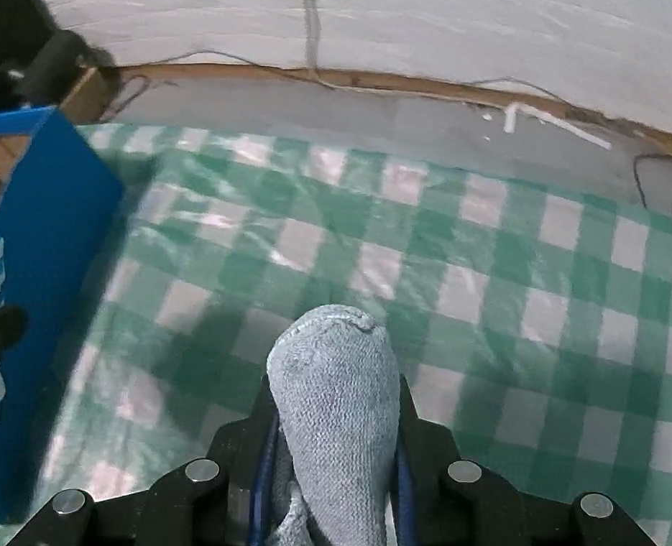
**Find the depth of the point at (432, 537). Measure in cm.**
I'd say 6.4 centimetres.

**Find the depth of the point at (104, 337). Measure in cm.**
I'd say 28.3 centimetres.

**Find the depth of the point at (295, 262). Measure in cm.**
I'd say 31.1 centimetres.

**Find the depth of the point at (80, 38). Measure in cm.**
I'd say 85.1 centimetres.

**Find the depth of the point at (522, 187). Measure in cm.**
I'd say 29.9 centimetres.

